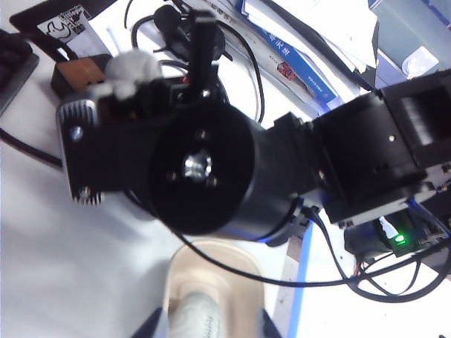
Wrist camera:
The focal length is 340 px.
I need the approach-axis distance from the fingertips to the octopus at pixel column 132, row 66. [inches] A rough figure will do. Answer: 10 inches
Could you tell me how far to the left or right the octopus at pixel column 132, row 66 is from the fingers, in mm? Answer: left: 97 millimeters
